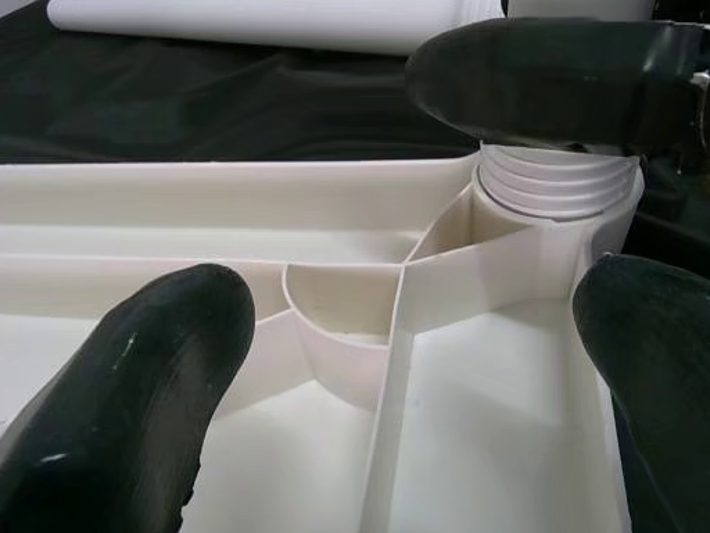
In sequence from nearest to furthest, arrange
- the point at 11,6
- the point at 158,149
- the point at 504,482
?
1. the point at 504,482
2. the point at 158,149
3. the point at 11,6

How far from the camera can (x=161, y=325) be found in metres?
0.074

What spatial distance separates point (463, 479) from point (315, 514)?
3.9 centimetres

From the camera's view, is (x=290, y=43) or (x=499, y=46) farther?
(x=290, y=43)

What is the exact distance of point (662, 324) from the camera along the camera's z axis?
7.5 centimetres

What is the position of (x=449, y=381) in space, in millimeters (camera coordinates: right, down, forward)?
(28, 34, 166)

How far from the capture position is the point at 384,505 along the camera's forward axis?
5.40 inches

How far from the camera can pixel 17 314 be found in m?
0.214

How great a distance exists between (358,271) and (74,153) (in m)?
0.226

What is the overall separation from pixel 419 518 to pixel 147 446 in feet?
0.307

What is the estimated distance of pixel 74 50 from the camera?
43.5 cm

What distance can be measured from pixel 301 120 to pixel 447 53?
0.668 feet

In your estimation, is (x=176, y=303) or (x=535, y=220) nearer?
(x=176, y=303)

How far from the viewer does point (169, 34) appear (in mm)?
408

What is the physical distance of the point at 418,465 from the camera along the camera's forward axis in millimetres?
148

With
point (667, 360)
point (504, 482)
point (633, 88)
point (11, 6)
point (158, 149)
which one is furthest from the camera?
point (11, 6)

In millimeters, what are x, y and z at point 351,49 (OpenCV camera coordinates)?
(-2, -124, 316)

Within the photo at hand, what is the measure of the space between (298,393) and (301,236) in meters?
0.076

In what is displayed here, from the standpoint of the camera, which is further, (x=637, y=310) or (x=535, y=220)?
(x=535, y=220)

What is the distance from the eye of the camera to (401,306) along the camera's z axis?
168 mm

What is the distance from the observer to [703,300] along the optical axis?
72 millimetres

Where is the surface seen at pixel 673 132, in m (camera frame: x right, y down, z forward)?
(0.060, -0.025, 0.103)

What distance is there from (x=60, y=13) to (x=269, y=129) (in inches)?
11.35
